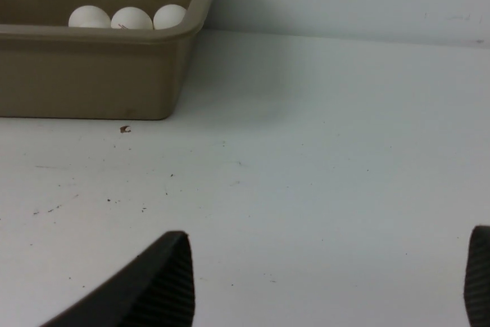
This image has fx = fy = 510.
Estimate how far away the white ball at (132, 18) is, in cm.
49.6
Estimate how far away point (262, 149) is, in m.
0.41
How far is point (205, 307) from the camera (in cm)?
28.7
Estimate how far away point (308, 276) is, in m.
0.31
